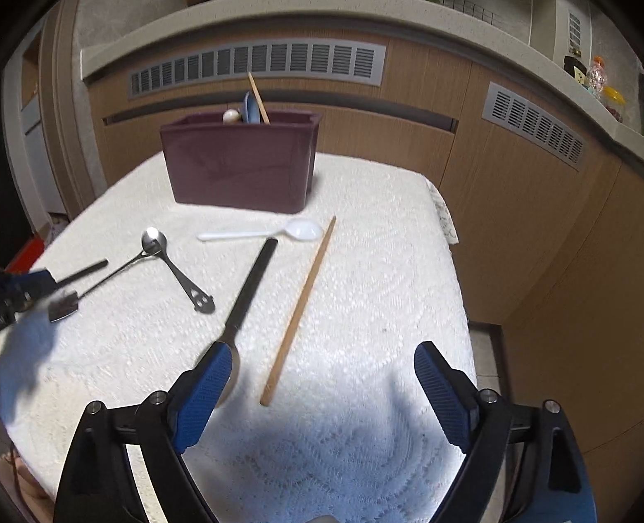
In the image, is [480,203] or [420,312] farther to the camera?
[480,203]

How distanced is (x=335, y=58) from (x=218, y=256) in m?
0.38

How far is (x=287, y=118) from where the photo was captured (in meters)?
0.27

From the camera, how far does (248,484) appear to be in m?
0.09

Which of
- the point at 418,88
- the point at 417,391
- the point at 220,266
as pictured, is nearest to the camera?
the point at 417,391

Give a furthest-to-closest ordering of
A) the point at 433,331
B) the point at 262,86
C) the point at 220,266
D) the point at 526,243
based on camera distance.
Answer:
the point at 526,243 → the point at 262,86 → the point at 220,266 → the point at 433,331

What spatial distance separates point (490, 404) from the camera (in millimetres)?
59

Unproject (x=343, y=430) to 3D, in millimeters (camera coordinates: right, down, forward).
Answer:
(12, 100, 126)

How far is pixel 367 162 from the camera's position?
1.420 ft

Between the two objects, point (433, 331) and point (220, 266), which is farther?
point (220, 266)

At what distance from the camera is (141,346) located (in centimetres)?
14.8

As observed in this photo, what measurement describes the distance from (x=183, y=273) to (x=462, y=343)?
0.810ft

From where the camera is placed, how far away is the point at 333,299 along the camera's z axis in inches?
7.92

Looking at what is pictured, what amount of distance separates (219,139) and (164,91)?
0.39 m

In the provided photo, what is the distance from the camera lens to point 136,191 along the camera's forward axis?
0.31 meters

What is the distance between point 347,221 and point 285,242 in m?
0.08

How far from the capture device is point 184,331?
165mm

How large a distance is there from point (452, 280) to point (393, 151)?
0.30 m

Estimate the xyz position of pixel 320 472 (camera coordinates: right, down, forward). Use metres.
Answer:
(-0.001, 0.117, 0.105)

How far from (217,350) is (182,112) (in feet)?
1.83

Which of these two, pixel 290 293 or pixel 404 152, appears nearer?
pixel 290 293

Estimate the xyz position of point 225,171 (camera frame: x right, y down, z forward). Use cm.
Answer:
(-10.5, -9.9, 25.3)

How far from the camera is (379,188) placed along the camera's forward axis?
0.36 meters
